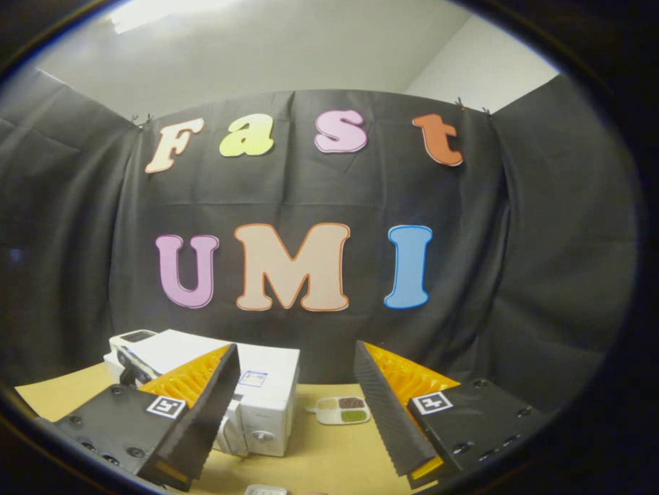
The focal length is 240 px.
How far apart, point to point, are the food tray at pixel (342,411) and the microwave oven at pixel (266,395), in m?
Around 0.384m, point to point.

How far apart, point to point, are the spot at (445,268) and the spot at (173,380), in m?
Around 0.818m, point to point.

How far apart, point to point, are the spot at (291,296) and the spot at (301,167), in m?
Around 0.500m, point to point.

